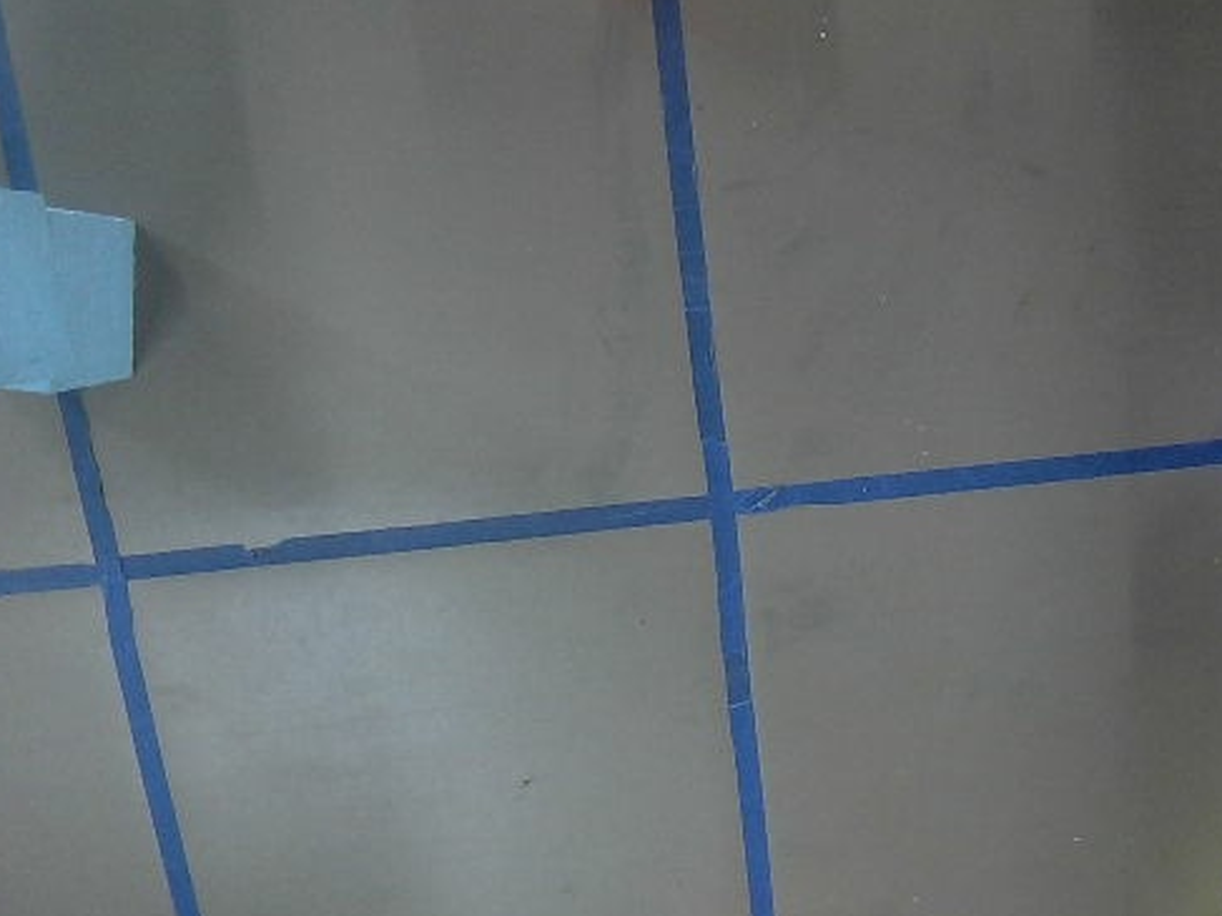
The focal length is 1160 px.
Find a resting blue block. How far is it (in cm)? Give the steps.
Pixel: (33, 282)
Edges: (32, 194), (32, 390)
Span in the image = 390 - 194 = 196 px
Physical span: about 6.3 cm
Depth = focal length * physical span / span in the image = 1160 * 6.3 / 196 = 37.3 cm
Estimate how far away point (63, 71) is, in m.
0.42
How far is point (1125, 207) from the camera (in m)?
0.44
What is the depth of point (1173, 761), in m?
0.50
